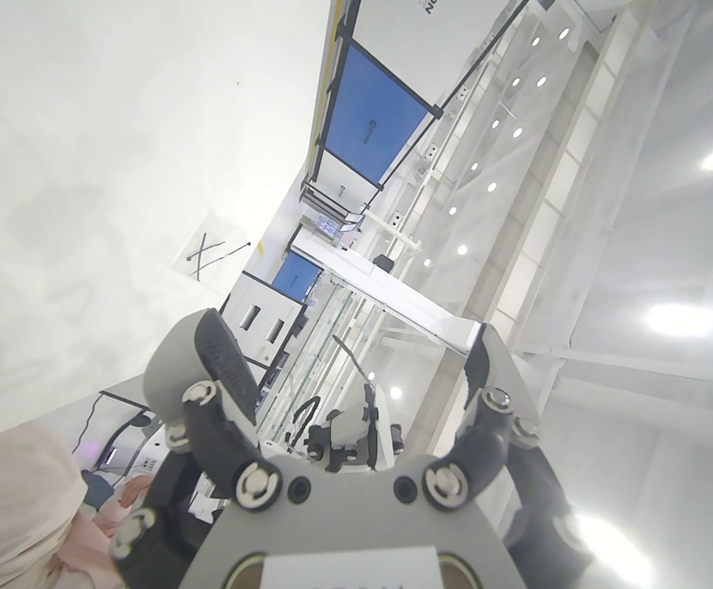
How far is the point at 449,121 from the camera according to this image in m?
5.143

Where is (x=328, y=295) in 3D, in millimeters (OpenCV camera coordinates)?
(-507, -367, 5553)

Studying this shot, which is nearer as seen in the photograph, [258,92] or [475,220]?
[258,92]

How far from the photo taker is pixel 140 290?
29.1 cm

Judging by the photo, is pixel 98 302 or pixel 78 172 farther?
pixel 98 302

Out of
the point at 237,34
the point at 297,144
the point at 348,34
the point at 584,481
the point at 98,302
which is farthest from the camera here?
the point at 584,481

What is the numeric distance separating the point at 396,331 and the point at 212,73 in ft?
17.182

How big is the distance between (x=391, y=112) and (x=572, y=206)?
10.615 feet

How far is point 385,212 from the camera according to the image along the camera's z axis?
5243 millimetres

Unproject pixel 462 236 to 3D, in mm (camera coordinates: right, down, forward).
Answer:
(2027, -1393, 4618)

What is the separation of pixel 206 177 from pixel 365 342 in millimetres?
5328

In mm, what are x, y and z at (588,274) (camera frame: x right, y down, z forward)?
(3032, -489, 3180)

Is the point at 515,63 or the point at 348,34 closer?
the point at 348,34

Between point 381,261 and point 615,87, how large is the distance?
434.4 centimetres

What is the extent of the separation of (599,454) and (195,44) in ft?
13.001

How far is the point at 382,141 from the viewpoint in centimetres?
248.4

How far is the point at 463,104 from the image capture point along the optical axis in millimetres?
5116

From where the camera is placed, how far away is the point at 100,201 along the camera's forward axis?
179mm

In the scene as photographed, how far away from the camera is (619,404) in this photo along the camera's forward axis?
2521 millimetres

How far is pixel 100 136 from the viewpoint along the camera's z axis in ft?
0.498

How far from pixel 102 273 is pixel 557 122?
5.973 metres

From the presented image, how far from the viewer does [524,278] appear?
12.129 feet

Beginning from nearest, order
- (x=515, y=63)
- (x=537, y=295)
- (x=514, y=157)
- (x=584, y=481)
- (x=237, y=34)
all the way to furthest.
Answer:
1. (x=237, y=34)
2. (x=584, y=481)
3. (x=537, y=295)
4. (x=514, y=157)
5. (x=515, y=63)
